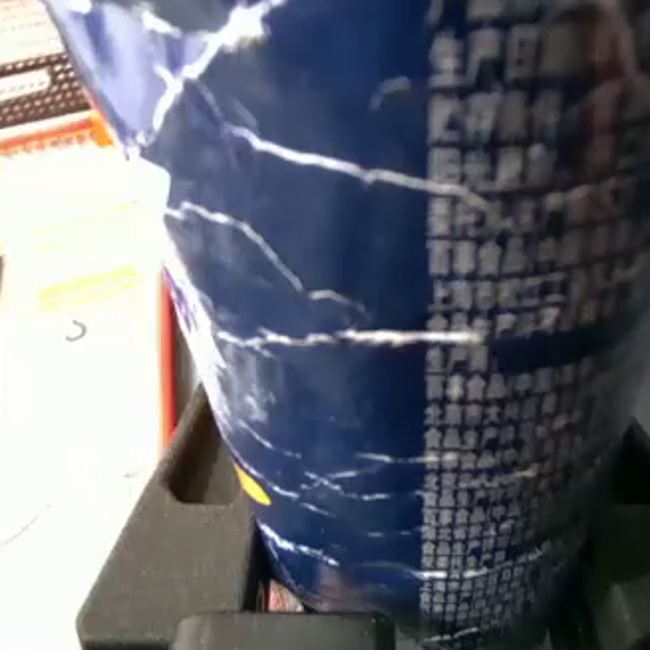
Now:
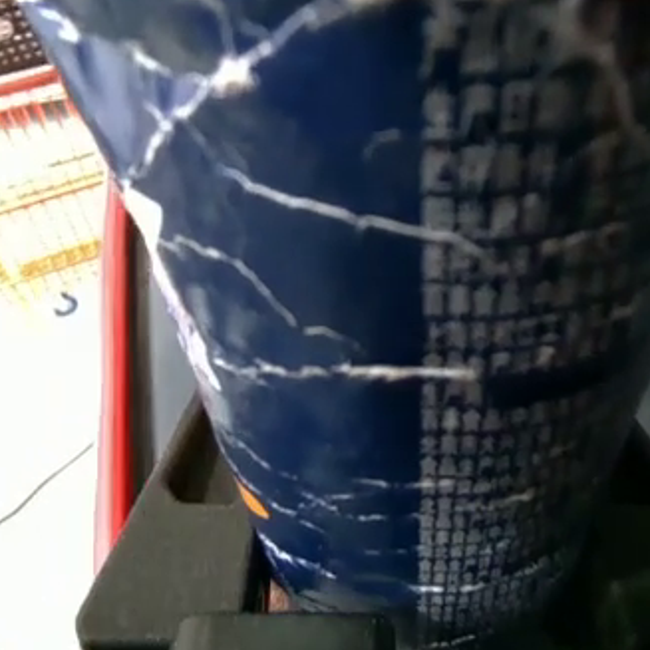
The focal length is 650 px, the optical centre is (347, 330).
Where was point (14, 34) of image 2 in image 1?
[51, 86]
